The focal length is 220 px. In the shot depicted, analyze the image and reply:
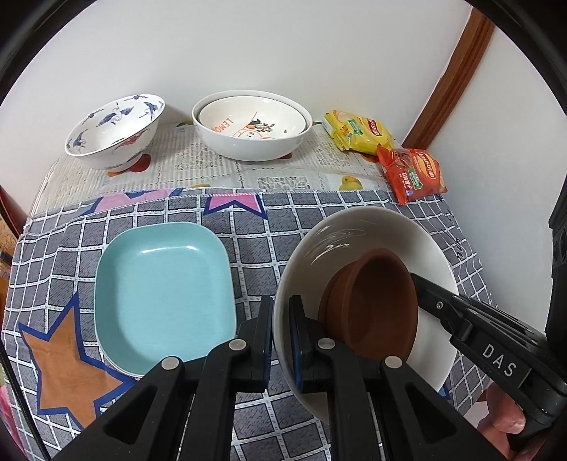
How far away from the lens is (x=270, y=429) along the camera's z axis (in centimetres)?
15.9

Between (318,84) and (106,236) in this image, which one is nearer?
(106,236)

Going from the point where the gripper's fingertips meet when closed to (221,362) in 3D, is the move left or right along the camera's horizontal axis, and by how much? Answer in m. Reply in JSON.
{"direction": "left", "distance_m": 0.020}

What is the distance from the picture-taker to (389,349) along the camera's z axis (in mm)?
112

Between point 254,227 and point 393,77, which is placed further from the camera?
point 393,77

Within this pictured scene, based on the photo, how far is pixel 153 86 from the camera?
0.274m

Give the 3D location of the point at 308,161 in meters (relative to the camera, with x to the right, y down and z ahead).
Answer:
(0.050, -0.150, 0.364)

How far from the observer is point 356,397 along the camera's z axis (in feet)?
0.162

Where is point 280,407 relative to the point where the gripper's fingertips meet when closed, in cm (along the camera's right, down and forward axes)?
(0.0, 12.5, 4.3)

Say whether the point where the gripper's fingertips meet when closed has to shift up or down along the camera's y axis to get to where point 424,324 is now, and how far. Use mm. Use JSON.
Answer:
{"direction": "down", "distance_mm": 20}

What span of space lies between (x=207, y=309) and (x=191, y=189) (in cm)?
15.8

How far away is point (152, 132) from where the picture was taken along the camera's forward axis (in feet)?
0.837

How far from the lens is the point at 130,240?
18.8 centimetres

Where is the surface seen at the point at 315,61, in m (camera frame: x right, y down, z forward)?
(0.072, -0.379, 0.322)

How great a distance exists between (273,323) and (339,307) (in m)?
0.030

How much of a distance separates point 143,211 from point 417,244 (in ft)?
0.937

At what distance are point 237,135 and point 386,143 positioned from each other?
1.066 ft

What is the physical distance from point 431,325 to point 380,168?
384mm

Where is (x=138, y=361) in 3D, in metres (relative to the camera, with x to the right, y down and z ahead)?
(-0.134, 0.108, 0.152)

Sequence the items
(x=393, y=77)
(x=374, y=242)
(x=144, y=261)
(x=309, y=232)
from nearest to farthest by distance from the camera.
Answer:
(x=309, y=232)
(x=374, y=242)
(x=144, y=261)
(x=393, y=77)

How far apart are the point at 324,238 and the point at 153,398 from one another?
0.351ft

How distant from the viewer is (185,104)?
1.093 ft

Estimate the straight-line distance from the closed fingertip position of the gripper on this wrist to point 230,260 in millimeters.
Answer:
118

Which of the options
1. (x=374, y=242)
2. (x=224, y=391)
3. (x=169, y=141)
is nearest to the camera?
(x=224, y=391)

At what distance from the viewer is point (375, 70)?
34.9 centimetres

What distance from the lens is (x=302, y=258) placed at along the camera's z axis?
0.104 m

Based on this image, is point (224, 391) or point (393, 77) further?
point (393, 77)
